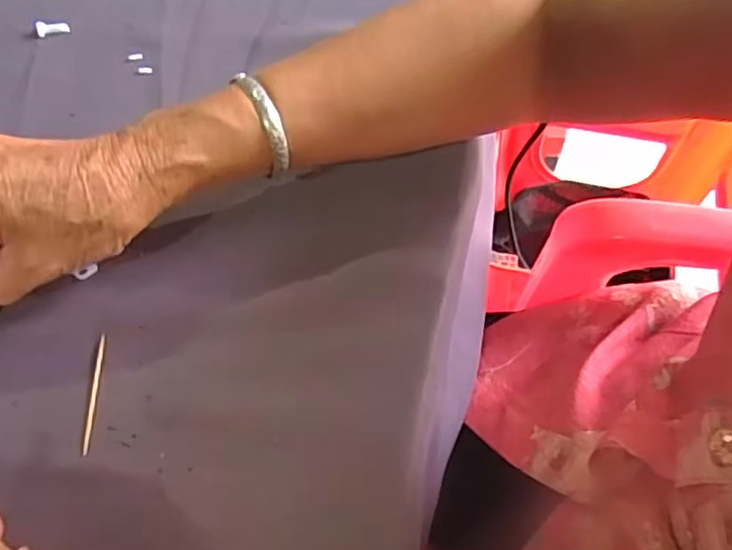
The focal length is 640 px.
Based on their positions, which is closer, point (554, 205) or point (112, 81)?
point (112, 81)

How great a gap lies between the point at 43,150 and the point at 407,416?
0.694 ft

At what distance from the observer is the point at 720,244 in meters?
0.380

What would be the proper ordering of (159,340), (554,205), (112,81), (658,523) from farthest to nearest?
(554,205), (112,81), (159,340), (658,523)

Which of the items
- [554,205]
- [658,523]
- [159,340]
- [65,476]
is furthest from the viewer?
[554,205]

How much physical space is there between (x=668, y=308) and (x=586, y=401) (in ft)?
0.353

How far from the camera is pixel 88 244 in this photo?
302 mm

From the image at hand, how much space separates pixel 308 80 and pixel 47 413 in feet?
0.677

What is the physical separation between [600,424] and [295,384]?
0.529 feet

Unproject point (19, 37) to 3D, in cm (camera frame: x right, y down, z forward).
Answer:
(-23.9, -16.4, 44.7)

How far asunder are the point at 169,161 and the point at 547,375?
0.868 ft

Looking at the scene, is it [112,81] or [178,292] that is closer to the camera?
[178,292]

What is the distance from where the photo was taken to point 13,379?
32.2cm

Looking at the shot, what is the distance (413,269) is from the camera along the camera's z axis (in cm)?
34.4

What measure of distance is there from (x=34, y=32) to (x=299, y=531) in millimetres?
382

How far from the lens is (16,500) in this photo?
29.0 centimetres

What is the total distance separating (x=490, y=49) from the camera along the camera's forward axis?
312 mm

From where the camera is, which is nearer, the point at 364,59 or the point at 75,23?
the point at 364,59

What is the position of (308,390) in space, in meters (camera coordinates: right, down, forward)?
(-0.028, 0.057, 0.314)

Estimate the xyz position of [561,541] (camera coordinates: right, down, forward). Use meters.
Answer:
(0.095, 0.130, 0.307)

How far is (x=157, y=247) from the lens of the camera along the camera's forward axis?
0.361 meters

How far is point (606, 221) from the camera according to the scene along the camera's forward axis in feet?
1.320

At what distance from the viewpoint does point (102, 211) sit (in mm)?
296
